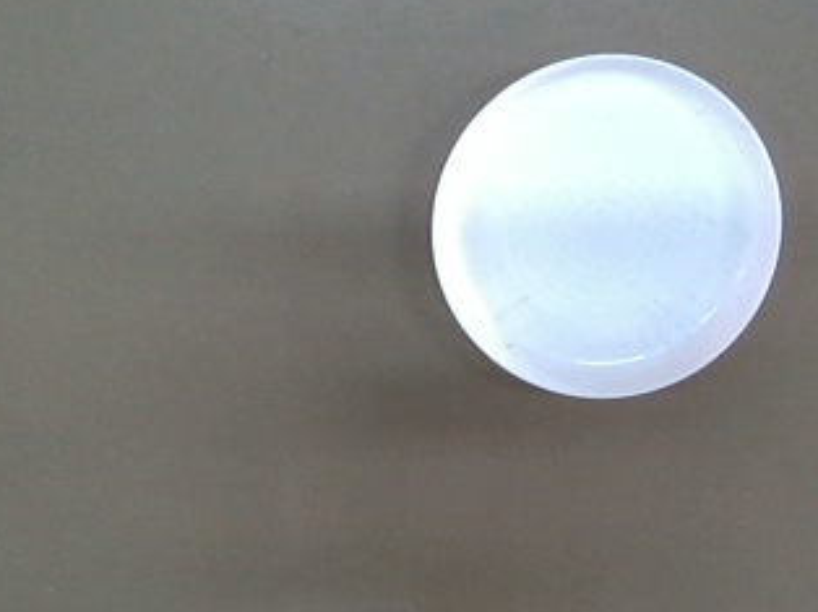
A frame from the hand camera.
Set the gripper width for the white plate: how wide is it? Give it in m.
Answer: 0.184 m
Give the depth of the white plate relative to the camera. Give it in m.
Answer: 0.543 m, roughly.
